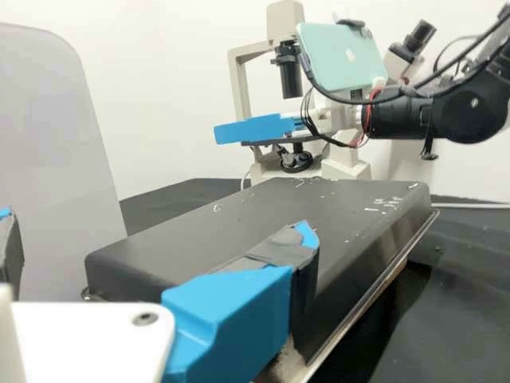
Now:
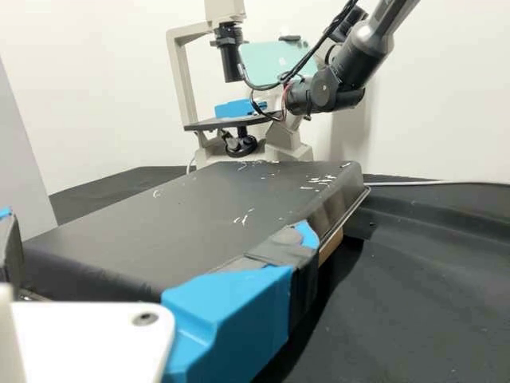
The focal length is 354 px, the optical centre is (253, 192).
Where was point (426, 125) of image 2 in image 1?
[499, 144]
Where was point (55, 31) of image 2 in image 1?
[125, 52]
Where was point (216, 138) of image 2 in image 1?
[271, 153]
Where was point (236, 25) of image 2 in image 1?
[296, 43]
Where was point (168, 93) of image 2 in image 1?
[225, 109]
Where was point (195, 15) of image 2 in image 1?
[255, 34]
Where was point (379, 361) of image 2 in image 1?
out of view
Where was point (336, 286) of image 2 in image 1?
[401, 314]
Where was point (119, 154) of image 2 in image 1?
[176, 166]
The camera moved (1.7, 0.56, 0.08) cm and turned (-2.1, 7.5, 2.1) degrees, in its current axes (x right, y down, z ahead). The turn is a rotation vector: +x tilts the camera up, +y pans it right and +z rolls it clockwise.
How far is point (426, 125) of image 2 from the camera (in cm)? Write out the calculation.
Match in image 1: (499, 144)
Lens distortion: small
With the camera's turn undone = (499, 144) rotated by (2.1, -7.5, -2.1) degrees = (435, 127)
Disparity in x = 435 - 426 = 9 px, too small to triangulate
Depth ≈ 78.8 cm
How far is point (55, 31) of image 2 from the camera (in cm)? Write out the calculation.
Match in image 1: (125, 52)
Lens distortion: small
With the camera's turn undone = (125, 52) rotated by (2.1, -7.5, -2.1) degrees = (61, 34)
Disparity in x = 61 - 55 = 6 px, too small to triangulate
Depth ≈ 111.7 cm
